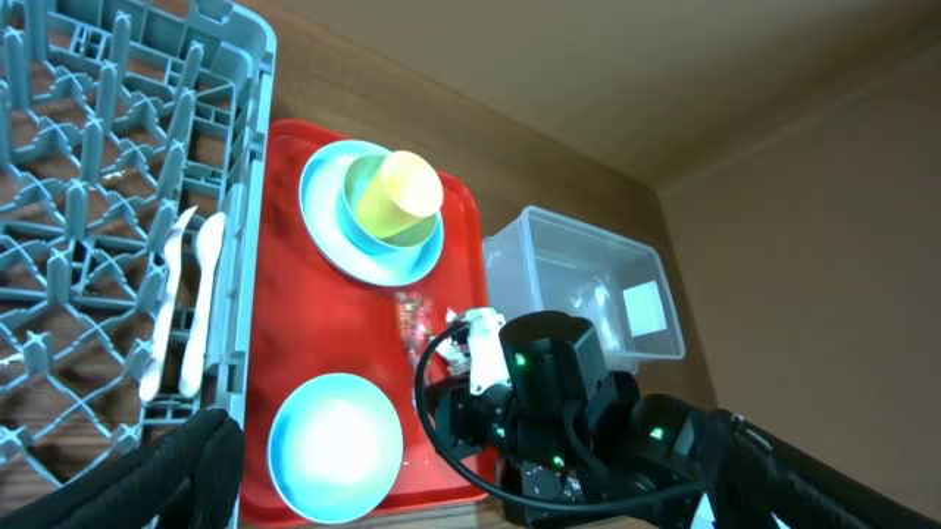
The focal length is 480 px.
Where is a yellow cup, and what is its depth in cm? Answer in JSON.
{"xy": [403, 196], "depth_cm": 48.4}
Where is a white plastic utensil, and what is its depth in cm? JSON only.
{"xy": [213, 228], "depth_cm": 40.2}
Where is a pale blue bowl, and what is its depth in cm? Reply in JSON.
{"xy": [334, 441], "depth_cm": 42.5}
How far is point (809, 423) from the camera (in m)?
0.80
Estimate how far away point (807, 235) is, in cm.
84.3
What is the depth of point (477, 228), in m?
0.65
